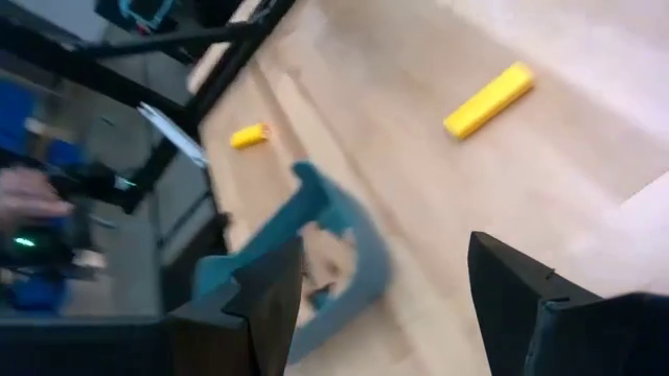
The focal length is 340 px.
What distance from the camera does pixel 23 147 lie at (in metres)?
3.159

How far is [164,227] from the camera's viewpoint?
98.63 inches

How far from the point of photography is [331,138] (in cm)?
42.6

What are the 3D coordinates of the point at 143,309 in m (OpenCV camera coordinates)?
(-1.341, 0.837, 2.344)

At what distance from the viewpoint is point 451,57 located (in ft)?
1.143

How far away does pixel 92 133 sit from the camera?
4.073 metres

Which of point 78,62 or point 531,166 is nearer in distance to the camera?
point 531,166

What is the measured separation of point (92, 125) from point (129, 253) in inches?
90.95

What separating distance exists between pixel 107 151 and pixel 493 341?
15.095 feet

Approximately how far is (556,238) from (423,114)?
0.169m

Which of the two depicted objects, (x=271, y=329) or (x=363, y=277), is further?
(x=363, y=277)

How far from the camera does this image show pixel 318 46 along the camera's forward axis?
0.503m

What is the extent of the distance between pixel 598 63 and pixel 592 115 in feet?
0.146

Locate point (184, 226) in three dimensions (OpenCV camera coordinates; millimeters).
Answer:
(-1041, 249, 2320)

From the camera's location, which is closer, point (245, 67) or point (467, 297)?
point (467, 297)

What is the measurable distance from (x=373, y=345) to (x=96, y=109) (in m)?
5.052

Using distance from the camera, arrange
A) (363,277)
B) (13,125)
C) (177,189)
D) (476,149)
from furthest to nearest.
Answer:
(13,125) > (177,189) > (476,149) > (363,277)

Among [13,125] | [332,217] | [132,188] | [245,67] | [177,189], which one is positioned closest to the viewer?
[332,217]

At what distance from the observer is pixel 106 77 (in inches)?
21.77

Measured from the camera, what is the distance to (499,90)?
289 mm

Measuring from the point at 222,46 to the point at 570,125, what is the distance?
2.116ft

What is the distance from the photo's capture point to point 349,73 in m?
0.441

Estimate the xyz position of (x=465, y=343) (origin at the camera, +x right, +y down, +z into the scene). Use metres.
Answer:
(0.101, 0.119, 0.262)
